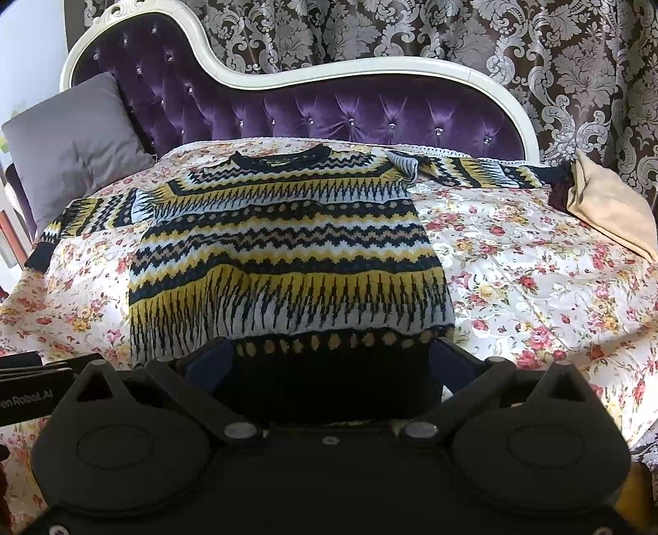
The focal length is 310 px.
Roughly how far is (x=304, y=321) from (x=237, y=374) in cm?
7.3

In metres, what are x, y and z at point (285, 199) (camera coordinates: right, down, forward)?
(-0.067, -0.101, 0.418)

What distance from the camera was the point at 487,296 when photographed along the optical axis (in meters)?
0.270

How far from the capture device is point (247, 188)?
461mm

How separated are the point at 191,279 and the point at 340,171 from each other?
11.86 inches

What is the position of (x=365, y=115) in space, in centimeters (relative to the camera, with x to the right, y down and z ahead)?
(6.7, -31.8, 56.4)

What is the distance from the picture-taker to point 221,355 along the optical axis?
11.4 centimetres

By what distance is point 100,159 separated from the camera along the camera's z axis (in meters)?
0.533

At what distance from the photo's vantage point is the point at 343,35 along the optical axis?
0.508m

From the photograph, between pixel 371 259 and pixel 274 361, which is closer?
pixel 274 361

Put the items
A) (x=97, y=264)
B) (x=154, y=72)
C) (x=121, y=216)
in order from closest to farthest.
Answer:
(x=97, y=264) → (x=121, y=216) → (x=154, y=72)

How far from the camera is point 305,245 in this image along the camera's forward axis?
0.334 metres

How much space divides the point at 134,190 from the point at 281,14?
1.641 ft

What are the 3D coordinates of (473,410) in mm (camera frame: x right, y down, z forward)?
(33, 32, 61)

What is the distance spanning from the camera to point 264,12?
0.543 meters

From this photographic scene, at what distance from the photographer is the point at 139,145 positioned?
0.612 m

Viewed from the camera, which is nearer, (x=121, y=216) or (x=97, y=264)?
(x=97, y=264)

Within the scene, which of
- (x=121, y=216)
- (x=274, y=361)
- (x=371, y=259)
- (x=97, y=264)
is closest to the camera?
(x=274, y=361)

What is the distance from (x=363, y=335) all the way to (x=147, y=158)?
720 mm

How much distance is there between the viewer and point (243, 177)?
492 millimetres

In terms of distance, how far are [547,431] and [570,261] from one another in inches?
13.88

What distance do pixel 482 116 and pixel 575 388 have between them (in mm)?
587

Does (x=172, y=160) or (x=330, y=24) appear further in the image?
(x=172, y=160)
